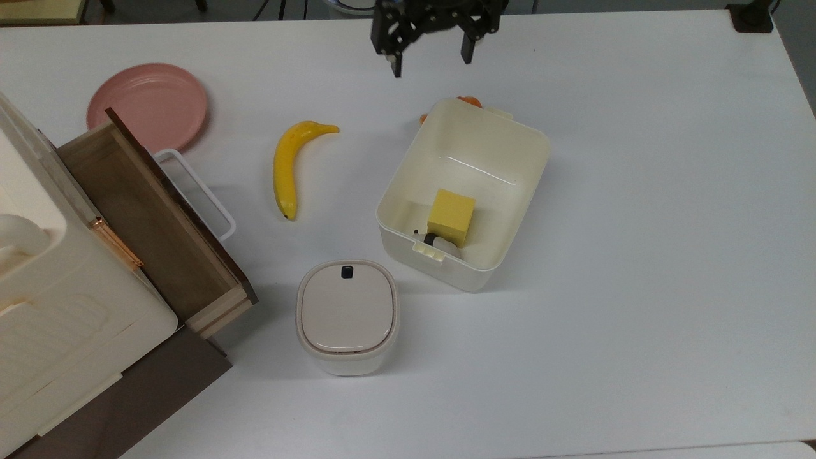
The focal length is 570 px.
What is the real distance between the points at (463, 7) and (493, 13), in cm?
4.1
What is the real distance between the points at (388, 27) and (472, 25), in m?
0.101
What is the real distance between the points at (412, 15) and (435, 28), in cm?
3.6
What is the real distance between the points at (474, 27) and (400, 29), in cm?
8.8
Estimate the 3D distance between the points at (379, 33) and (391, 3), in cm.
3.4
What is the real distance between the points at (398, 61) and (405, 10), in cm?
6.8
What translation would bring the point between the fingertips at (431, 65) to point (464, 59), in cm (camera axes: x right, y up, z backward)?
4.2, 0.9, -0.5
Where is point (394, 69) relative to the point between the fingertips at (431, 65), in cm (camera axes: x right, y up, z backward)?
-4.5, -1.2, 2.2
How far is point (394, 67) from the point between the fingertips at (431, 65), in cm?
5.4
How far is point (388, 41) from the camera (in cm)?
64.0
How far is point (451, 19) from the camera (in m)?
0.633
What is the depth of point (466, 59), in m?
0.711
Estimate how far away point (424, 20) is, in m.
0.625
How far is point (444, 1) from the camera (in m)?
0.587
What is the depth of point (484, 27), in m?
0.677
